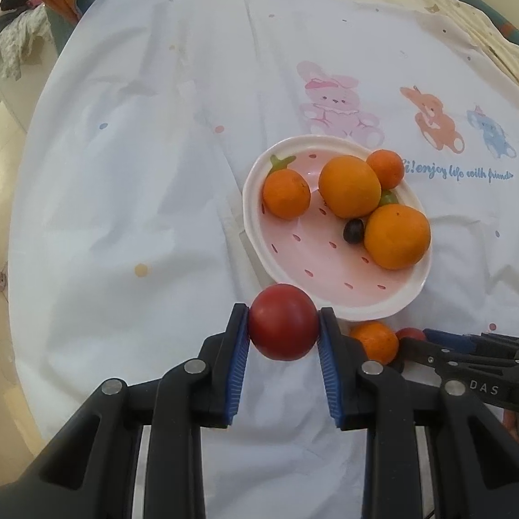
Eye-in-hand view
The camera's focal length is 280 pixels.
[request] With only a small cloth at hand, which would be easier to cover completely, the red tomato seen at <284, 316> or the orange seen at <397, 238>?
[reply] the red tomato
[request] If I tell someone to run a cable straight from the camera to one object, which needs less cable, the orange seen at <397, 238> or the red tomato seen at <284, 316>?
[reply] the red tomato
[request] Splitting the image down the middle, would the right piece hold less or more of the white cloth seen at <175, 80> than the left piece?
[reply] less
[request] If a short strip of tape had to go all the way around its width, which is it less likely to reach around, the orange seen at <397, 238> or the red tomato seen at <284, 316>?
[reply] the orange
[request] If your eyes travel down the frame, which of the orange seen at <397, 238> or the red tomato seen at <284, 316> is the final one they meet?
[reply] the red tomato
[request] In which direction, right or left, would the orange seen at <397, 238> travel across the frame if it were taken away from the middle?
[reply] right
